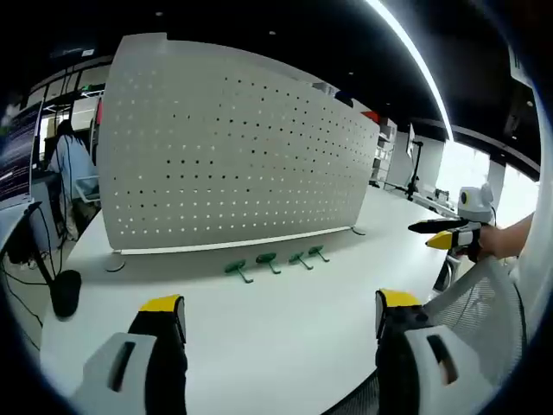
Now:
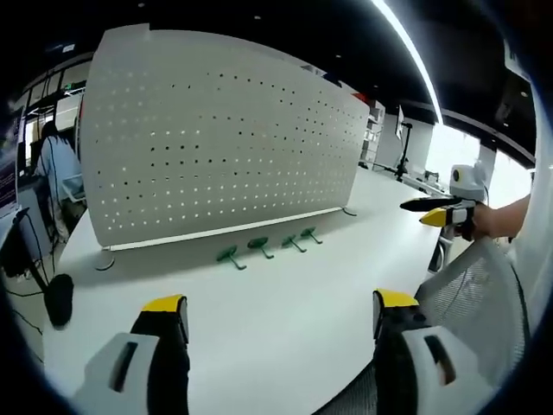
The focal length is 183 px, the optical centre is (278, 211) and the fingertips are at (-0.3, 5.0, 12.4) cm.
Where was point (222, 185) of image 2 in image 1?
[234, 201]
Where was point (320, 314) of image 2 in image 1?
[323, 329]
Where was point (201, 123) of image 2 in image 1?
[216, 139]
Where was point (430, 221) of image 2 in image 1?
[436, 244]
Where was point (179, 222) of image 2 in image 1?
[190, 233]
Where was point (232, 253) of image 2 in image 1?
[240, 266]
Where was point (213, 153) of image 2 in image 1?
[227, 169]
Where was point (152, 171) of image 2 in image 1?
[167, 182]
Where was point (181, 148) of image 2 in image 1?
[195, 162]
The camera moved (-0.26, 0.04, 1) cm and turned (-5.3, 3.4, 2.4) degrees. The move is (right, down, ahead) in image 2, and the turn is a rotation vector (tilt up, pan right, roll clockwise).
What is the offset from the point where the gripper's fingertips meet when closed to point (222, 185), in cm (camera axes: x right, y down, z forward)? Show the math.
In image 1: (234, 201)
Lens distortion: small
With the camera's turn undone = (234, 201) rotated by (5.3, -3.4, -2.4) degrees = (221, 186)
Shift in x = 221 − 222 = -1 px, too small to triangulate
Depth by eye ≈ 33.3 cm
Right of the camera ≈ -10.7 cm
Down from the camera ≈ -4.9 cm
From the fingertips = (right, down, depth) − fingertips = (-10.7, -4.9, 33.3) − (-0.3, 5.0, 12.4) = (-10.4, -9.9, 20.9) cm
Between the fingers? no
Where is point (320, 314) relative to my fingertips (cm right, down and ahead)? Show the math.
In image 1: (323, 329)
Lens distortion: too large to triangulate
Depth by eye ≈ 22.9 cm
Right of the camera ≈ 5.9 cm
Down from the camera ≈ 14.8 cm
From the fingertips = (right, down, depth) − fingertips = (5.9, 14.8, 22.9) − (-0.3, 5.0, 12.4) = (6.2, 9.8, 10.5) cm
Between the fingers? no
